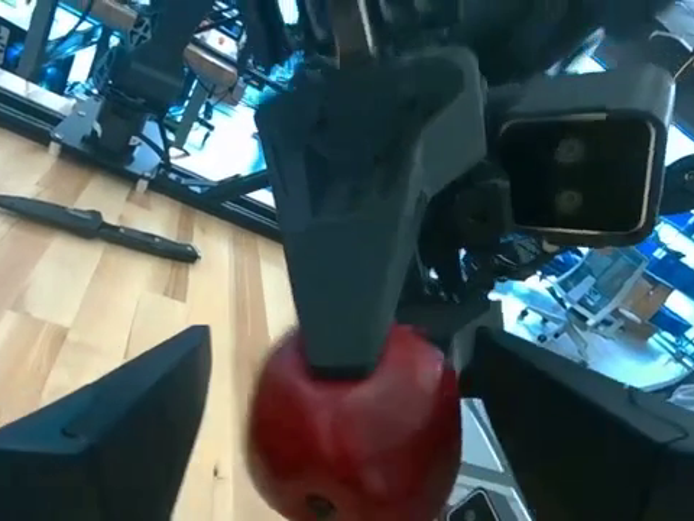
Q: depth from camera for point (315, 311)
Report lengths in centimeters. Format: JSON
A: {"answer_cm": 9.4}
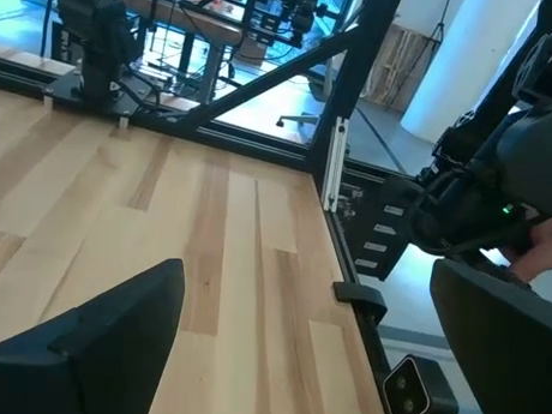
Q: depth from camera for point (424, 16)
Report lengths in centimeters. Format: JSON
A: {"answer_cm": 439.4}
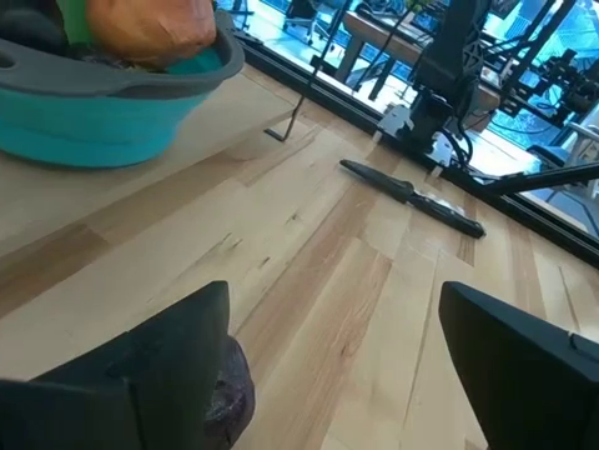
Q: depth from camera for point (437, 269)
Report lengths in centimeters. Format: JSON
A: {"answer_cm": 41.5}
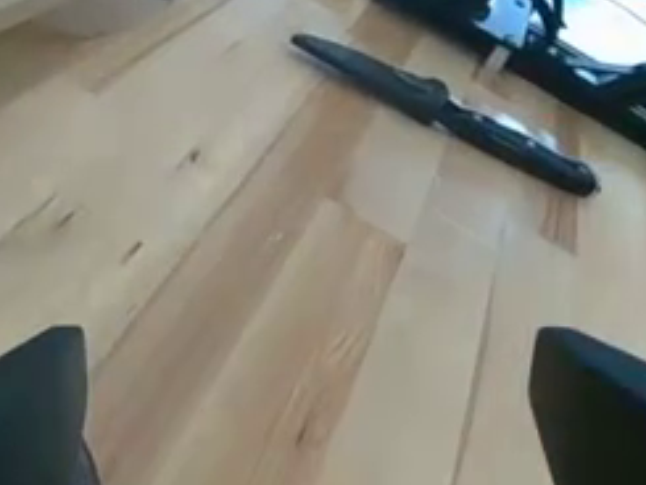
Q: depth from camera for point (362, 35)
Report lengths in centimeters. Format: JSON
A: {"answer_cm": 57.2}
